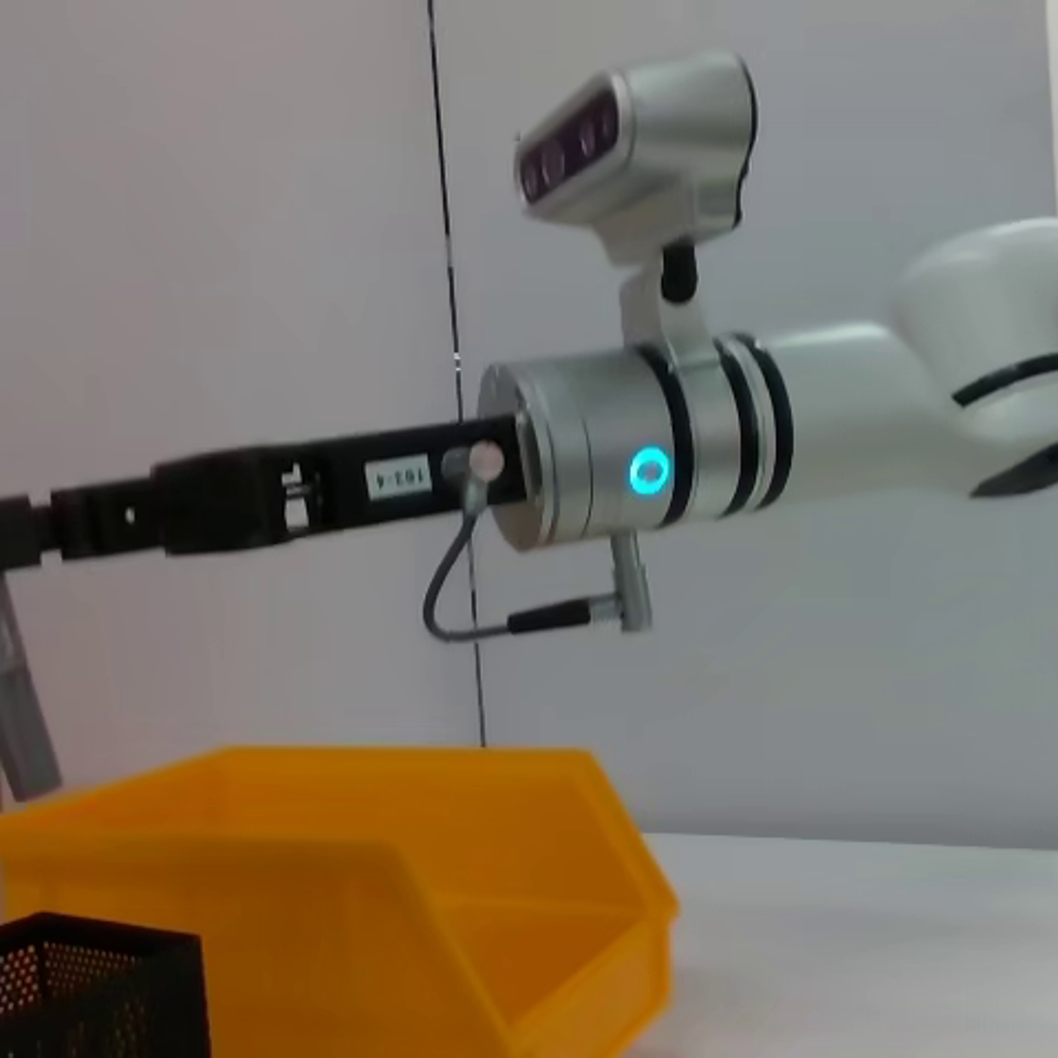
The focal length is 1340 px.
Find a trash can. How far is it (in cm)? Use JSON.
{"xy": [395, 858], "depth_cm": 41.2}
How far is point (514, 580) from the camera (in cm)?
91.6
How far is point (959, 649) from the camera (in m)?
0.82
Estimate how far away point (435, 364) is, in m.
0.91
